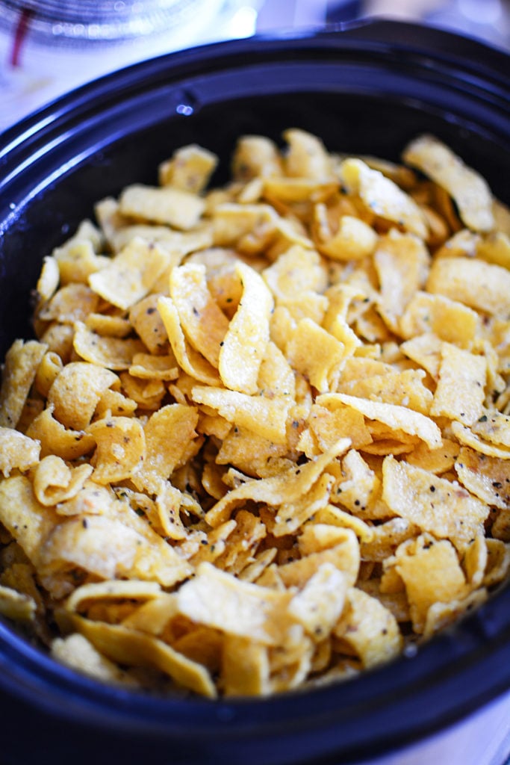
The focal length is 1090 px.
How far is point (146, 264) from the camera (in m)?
0.37
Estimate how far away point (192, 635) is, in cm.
29.0
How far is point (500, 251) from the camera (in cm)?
38.4
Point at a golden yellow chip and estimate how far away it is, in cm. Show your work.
Pixel: (246, 335)
Edge pixels: (238, 391), (255, 272)
Apparent size = √((255 - 238)² + (391 - 272)²) = 120 px
Actual size ≈ 3.8 cm
Depth = focal length × actual size / apparent size = 1090 × 3.8 / 120 = 34.5 cm
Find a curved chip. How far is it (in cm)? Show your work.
Pixel: (146, 654)
Edge pixels: (72, 618), (215, 686)
Apparent size = √((215 - 72)² + (686 - 618)²) = 158 px
Actual size ≈ 4.1 cm
Depth = focal length × actual size / apparent size = 1090 × 4.1 / 158 = 28.3 cm
